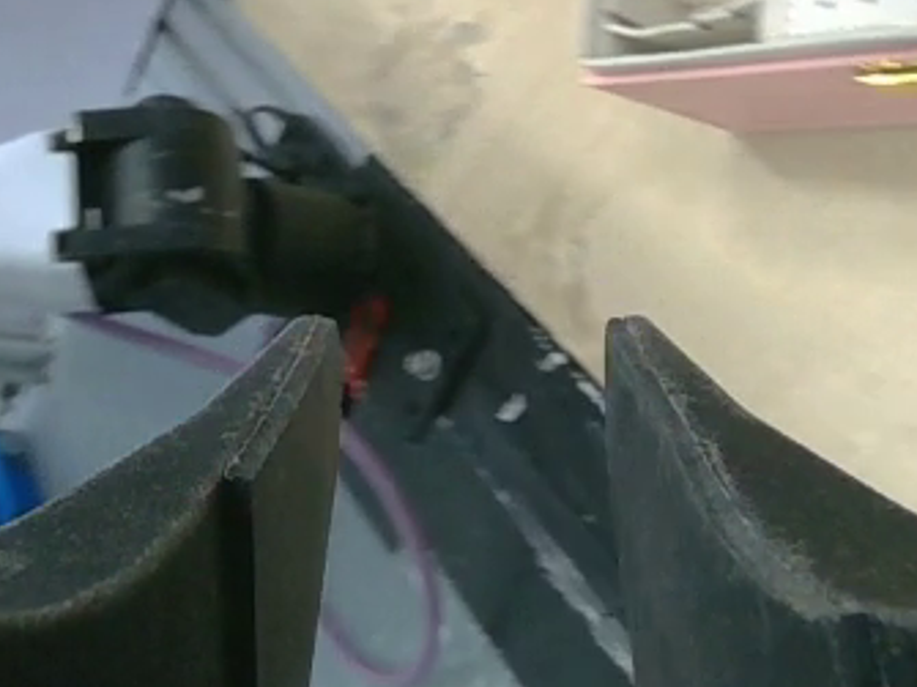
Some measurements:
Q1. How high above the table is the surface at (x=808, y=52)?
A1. 3.2 inches

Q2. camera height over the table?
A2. 13.7 inches

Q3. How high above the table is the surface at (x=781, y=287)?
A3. 0.0 inches

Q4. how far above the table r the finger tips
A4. 9.7 inches

